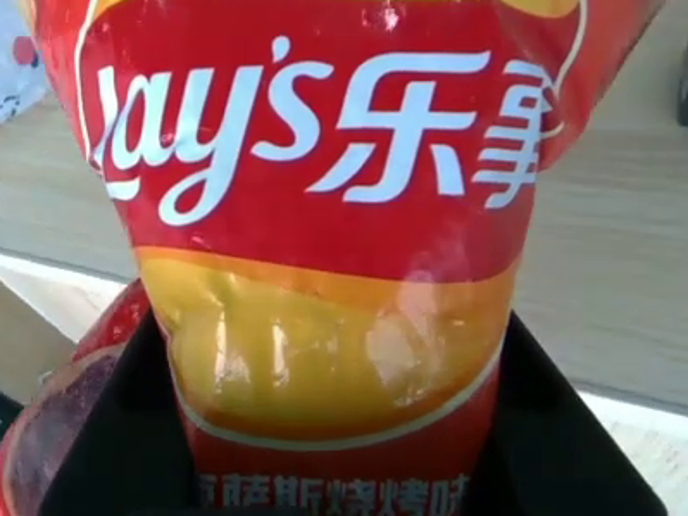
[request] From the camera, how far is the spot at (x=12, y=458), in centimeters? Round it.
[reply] 12cm
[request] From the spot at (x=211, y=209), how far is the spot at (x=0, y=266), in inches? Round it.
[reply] 14in
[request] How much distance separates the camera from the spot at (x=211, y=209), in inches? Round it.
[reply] 3in
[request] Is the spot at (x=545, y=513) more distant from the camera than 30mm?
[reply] Yes
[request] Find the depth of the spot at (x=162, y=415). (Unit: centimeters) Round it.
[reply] 8cm
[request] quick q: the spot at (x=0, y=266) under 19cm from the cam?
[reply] No
